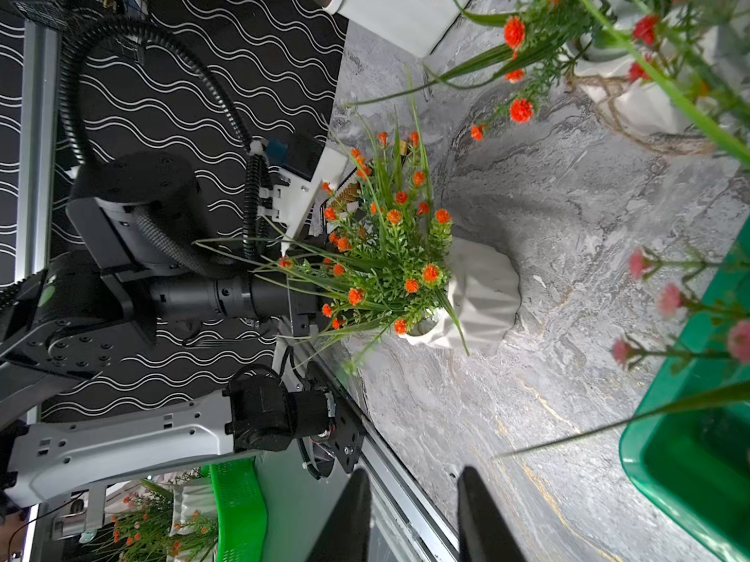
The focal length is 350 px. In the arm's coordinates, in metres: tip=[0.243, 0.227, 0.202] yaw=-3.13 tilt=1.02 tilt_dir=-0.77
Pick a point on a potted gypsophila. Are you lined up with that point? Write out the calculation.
Potted gypsophila: pixel (422, 284)
Spot straight below the gripper: (616, 429)
Gap right in the picture ≈ -0.079 m
Gap up in the picture ≈ 0.076 m
Picture right, in the arm's axes = (cos(yaw), sin(yaw)) = (cos(-3.13), sin(-3.13)) = (-1.000, -0.012)
Picture up, in the arm's axes = (-sin(yaw), cos(yaw)) = (0.012, -1.000)
Move = gap right × picture right + gap up × picture up = -0.079 × (-1.000, -0.012) + 0.076 × (0.012, -1.000) = (0.080, -0.075) m
Goal = tip + move = (0.243, 0.227) + (0.080, -0.075) = (0.323, 0.152) m
Distance to move = √(0.080² + (-0.075)²) = 0.110 m
Lined up (within 0.02 m)? 0.110 ≥ 0.02, so no
